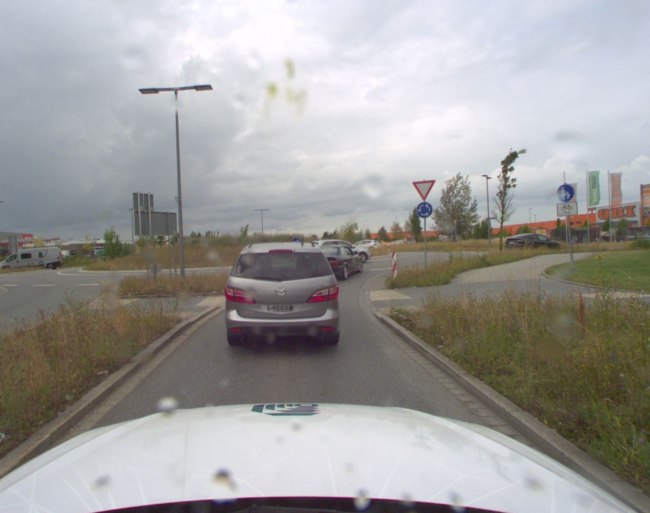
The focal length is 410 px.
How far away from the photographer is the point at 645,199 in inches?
2109

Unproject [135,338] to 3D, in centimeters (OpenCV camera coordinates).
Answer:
(-274, 117, 561)

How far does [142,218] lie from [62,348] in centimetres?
1104

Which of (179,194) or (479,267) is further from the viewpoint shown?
(479,267)

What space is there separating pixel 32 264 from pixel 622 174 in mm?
70907

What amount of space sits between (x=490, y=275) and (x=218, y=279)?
382 inches

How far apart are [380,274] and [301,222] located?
1023cm

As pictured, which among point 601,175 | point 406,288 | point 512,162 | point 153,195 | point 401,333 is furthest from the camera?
point 601,175

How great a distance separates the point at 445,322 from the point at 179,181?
35.6ft

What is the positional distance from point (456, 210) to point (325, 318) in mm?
59707

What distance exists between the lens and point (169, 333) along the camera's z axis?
22.0 ft

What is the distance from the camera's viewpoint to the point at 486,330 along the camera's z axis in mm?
5137

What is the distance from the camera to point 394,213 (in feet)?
51.9

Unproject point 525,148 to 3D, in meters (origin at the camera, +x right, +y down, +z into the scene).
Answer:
(10.83, -5.87, 23.81)

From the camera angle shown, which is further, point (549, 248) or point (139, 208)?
point (549, 248)

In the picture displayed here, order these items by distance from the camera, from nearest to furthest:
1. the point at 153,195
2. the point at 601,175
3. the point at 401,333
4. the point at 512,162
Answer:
1. the point at 401,333
2. the point at 153,195
3. the point at 512,162
4. the point at 601,175

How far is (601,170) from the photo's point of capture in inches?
2193

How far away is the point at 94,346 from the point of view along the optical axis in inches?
190

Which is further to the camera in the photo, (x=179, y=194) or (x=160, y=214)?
(x=160, y=214)

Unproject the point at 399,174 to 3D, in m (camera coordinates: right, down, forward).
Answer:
(2.68, -3.04, 15.59)

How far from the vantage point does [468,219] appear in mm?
63753

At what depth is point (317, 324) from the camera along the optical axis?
5.76m

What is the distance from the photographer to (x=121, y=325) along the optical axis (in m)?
6.21
